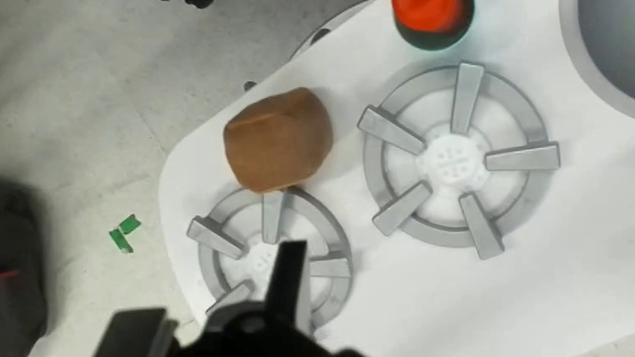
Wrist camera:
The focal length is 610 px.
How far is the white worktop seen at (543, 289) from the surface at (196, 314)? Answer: 12.0in
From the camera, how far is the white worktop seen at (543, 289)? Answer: 17.9in
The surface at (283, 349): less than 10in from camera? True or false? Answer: True
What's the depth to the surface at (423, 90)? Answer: 17.2in
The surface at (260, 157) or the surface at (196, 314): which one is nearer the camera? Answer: The surface at (260, 157)
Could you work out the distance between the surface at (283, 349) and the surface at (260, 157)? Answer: 12.8in
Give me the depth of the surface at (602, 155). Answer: 16.4in
